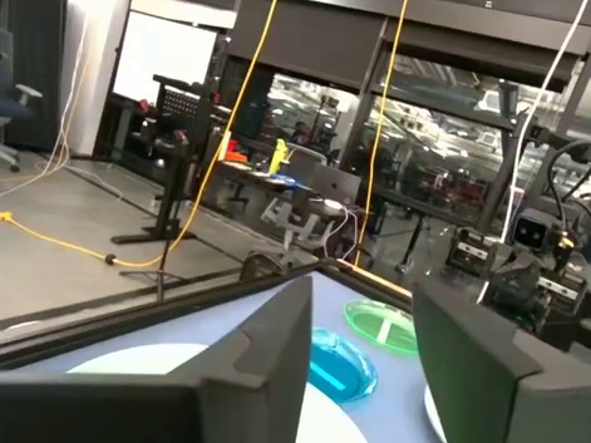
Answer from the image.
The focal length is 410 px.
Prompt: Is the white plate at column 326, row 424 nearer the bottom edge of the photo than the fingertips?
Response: Yes.

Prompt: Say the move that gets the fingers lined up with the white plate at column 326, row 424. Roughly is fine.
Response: Aligning the claw with the white plate at column 326, row 424 in the end effector's frame takes 1 cm left and 22 cm down.

